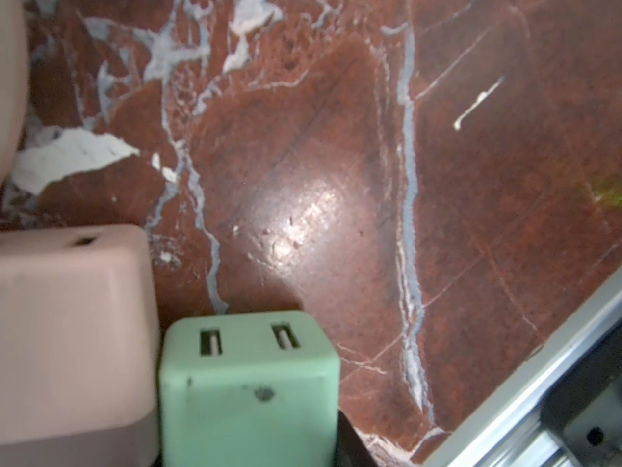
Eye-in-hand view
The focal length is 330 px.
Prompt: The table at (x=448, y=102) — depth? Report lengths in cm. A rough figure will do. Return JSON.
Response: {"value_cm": 10}

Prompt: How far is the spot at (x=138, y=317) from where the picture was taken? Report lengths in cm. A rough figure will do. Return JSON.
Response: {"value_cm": 6}

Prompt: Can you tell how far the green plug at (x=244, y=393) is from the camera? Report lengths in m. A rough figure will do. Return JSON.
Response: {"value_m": 0.07}

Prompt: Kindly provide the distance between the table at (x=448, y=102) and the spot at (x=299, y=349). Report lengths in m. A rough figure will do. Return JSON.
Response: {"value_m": 0.07}

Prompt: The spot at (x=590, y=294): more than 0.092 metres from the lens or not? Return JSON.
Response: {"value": true}

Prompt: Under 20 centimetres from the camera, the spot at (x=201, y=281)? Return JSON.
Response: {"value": true}

